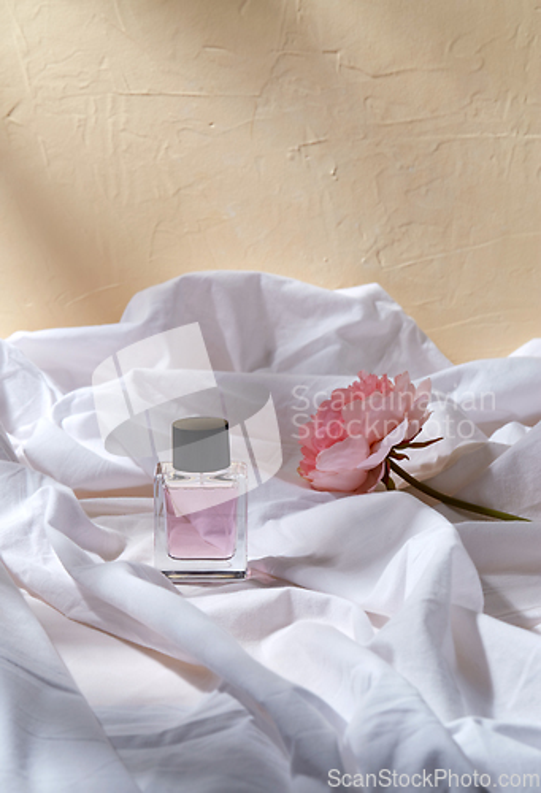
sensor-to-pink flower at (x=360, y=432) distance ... 24.3 in
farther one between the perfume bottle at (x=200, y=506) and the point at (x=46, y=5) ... the point at (x=46, y=5)
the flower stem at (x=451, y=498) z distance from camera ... 25.3 in
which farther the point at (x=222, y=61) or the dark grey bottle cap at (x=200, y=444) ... the point at (x=222, y=61)
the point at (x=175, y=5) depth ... 32.1 in
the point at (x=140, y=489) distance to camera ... 28.1 in
